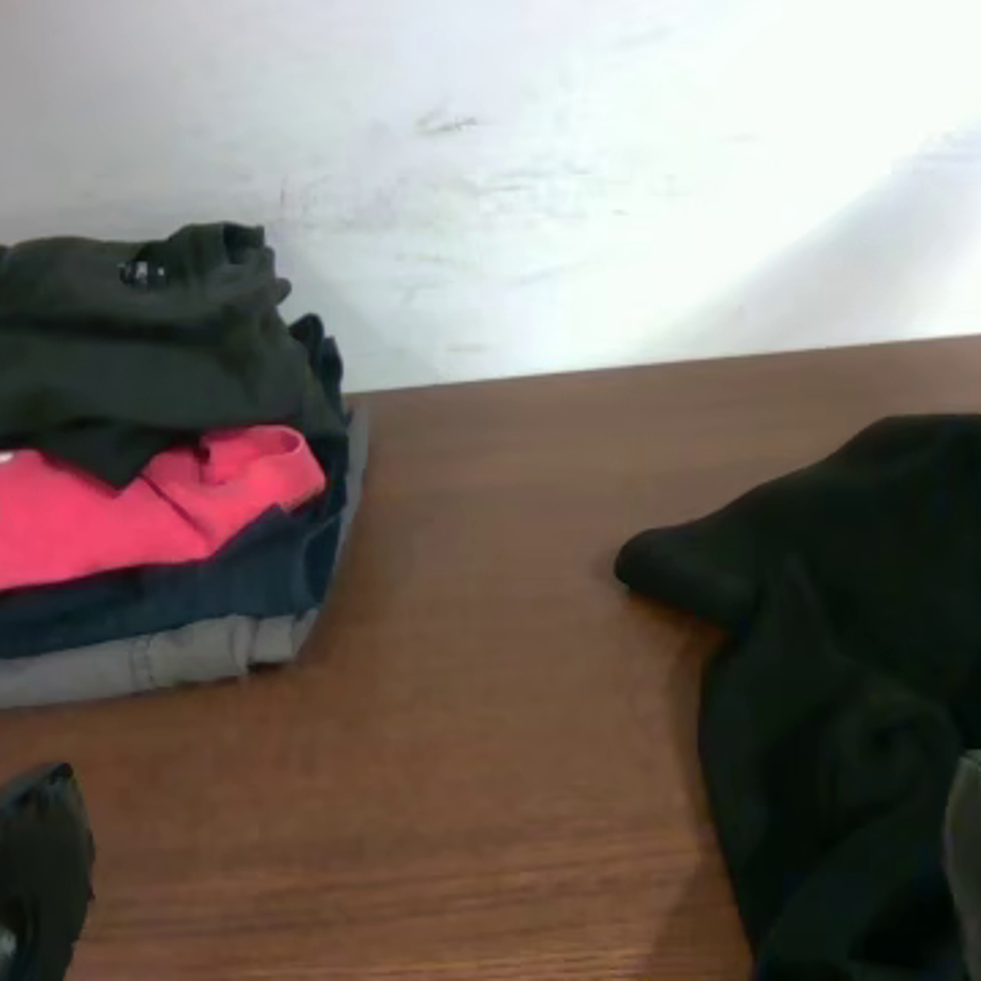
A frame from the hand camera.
The cloth @ (20,521), left or right of the fingertips, and how much, in m?
Answer: left 0.204m
How far back from the lens is the cloth @ (20,521), in m?
Answer: 0.358m
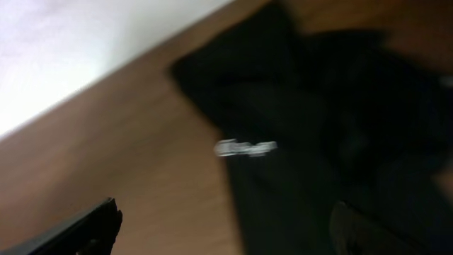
The small white logo @ (228,148), left or right of the fingertips, and how much, in m?
Answer: right 0.005m
How far back from the lens is the black garment @ (318,93), in m?
Answer: 0.286m
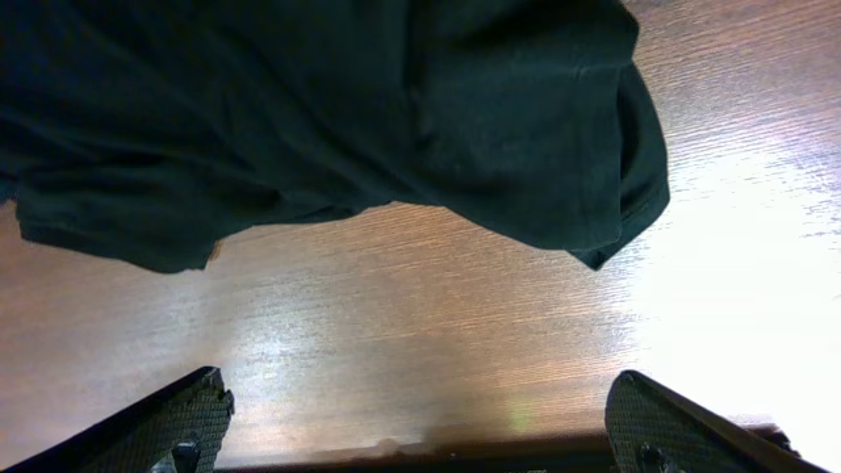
The black garment @ (208,118), left or right of the fingertips, and how much, in m?
Answer: left 0.138m
How far back from the lens is the black garment @ (208,118), in m?
Answer: 0.278m
